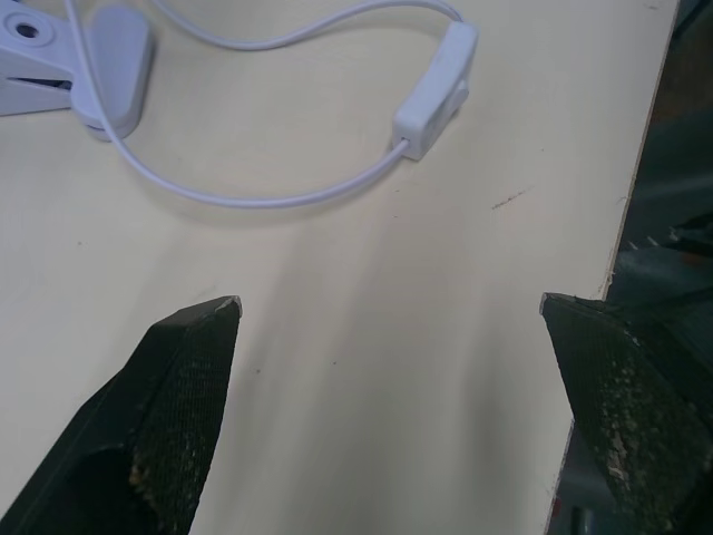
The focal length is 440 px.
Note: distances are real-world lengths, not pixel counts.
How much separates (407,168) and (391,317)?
6.5 centimetres

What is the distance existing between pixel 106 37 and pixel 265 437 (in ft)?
0.676

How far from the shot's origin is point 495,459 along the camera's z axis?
0.464ft

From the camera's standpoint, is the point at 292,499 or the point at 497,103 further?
the point at 497,103

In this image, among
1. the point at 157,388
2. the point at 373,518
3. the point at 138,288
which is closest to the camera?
the point at 157,388

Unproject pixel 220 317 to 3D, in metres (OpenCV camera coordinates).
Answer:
(-0.028, 0.010, 0.091)

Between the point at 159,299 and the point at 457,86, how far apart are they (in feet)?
0.479

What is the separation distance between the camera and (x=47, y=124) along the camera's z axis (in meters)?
0.212

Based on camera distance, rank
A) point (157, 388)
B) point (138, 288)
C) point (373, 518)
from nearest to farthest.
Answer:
point (157, 388) < point (373, 518) < point (138, 288)

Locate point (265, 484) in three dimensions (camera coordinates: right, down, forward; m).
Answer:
(-0.030, 0.070, 0.143)

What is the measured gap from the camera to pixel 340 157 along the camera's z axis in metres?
0.191

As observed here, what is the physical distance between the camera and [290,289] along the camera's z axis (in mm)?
170

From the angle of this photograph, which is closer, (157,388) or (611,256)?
(157,388)

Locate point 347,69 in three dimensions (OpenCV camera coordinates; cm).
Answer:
(-0.5, -9.6, 20.9)

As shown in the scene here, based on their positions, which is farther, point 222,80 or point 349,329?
point 222,80

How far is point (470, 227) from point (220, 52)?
0.515ft

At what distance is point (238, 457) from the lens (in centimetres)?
14.7

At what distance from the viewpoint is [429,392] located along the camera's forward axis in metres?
0.151

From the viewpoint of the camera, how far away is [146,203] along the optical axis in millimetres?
191

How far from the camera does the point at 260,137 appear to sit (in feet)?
0.653

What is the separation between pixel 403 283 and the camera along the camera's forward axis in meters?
0.167

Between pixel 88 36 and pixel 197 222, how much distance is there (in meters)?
0.119

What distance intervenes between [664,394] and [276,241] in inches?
5.58
